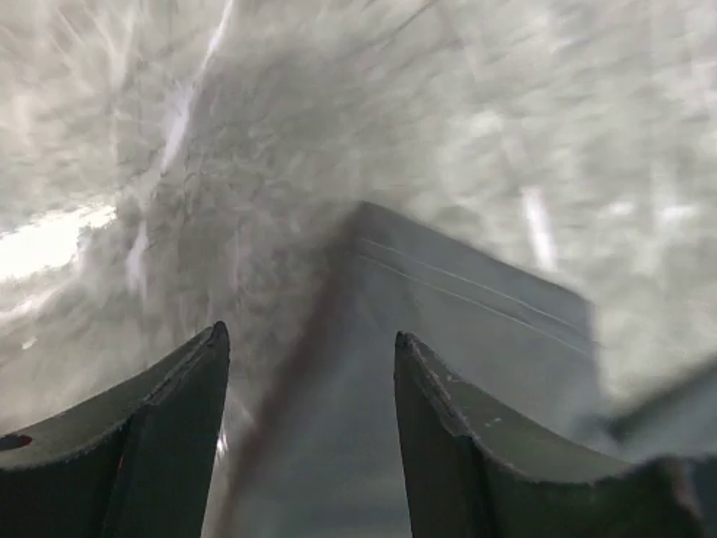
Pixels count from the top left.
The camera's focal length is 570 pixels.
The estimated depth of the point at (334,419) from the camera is 7.9 inches.
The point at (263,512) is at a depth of 7.7 inches.
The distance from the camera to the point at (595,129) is 8.7 inches.
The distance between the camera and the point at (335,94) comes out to 7.3 inches.
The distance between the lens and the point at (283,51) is 7.0 inches.
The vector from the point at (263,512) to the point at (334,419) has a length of 1.6 inches.
